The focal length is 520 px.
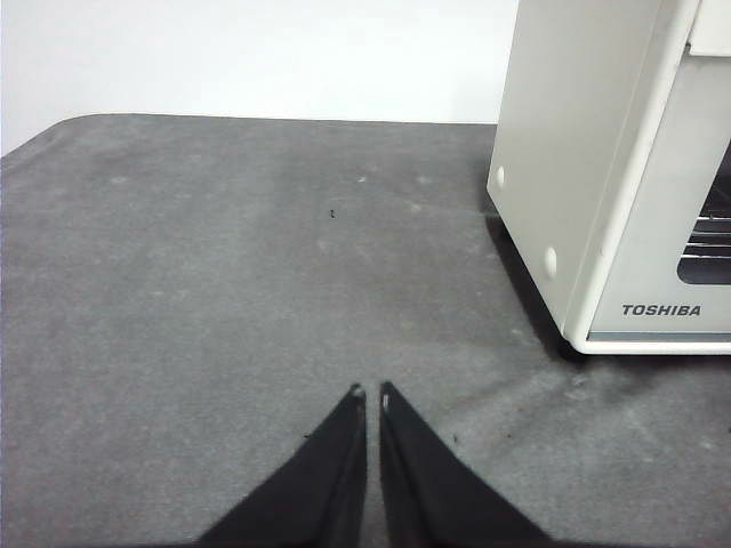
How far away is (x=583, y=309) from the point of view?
0.877ft

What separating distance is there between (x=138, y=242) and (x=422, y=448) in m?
0.383

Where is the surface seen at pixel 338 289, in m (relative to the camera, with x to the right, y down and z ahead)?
(-0.025, 0.010, 0.366)

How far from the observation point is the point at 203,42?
636mm

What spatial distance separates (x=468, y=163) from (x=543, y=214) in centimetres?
27.6

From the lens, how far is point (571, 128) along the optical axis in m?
0.276

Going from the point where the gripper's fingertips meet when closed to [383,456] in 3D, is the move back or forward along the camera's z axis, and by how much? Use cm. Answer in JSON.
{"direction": "back", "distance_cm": 2.1}

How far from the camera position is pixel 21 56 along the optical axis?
63.9cm

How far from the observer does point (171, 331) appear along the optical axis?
323 mm

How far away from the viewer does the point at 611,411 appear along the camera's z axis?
27.9 cm

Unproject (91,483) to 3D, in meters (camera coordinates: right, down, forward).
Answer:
(-0.127, 0.094, 0.234)

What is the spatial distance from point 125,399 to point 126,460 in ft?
0.135

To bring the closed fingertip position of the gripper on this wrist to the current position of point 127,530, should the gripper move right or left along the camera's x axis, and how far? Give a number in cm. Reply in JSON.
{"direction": "left", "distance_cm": 10.3}

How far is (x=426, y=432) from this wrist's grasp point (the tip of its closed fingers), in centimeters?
3.0

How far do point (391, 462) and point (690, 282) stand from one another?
0.228 metres

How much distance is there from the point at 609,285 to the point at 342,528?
215mm

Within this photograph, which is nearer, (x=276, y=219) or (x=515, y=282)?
(x=515, y=282)

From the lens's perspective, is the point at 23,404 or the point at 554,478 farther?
the point at 23,404

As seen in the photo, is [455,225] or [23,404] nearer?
[23,404]

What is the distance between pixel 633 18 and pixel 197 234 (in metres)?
0.338

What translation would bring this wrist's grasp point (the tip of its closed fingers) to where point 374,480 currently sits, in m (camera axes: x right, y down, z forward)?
(-0.001, 0.065, 0.115)

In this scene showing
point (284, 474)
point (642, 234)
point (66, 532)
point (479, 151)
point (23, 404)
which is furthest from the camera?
point (479, 151)

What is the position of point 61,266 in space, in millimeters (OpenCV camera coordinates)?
(-228, -6, 381)

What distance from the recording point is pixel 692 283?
10.18 inches

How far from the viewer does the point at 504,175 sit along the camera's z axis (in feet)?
1.313

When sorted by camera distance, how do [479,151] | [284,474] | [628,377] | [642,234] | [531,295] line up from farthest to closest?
[479,151]
[531,295]
[628,377]
[642,234]
[284,474]

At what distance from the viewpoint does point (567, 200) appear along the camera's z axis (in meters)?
0.281
